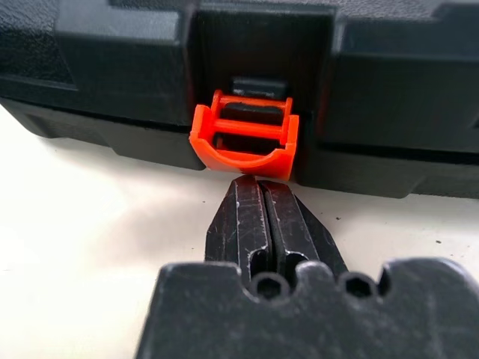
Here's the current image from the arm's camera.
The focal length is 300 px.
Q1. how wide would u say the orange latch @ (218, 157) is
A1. Approximately 1.0 in.

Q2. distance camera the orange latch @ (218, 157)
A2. Approximately 3.1 in.

